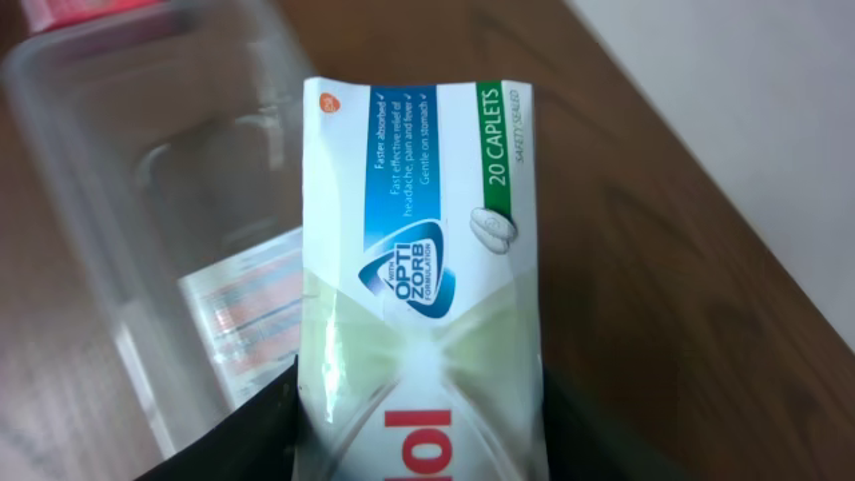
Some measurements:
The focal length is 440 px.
How would the gripper need to translate, in its own coordinates, for its tips to touch the white Panadol box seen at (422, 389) (metres)?
Answer: right by 0.000, up by 0.016, back by 0.014
